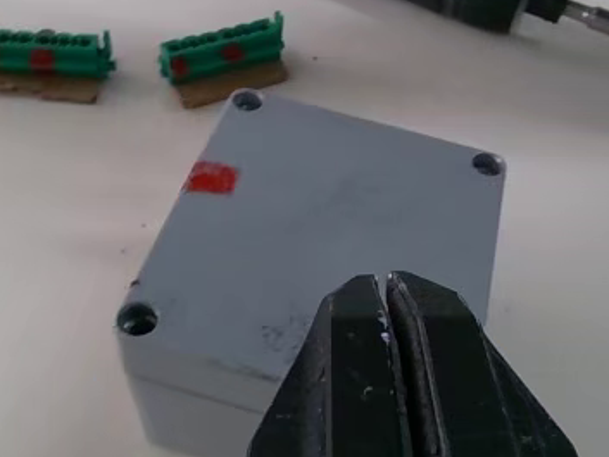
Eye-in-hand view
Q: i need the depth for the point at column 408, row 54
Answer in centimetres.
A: about 28.7 cm
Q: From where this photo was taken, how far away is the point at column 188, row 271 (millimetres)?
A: about 142 mm
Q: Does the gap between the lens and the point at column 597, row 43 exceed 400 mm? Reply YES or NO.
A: NO
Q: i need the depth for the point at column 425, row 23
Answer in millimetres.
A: about 302 mm
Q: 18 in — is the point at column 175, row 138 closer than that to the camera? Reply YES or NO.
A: YES
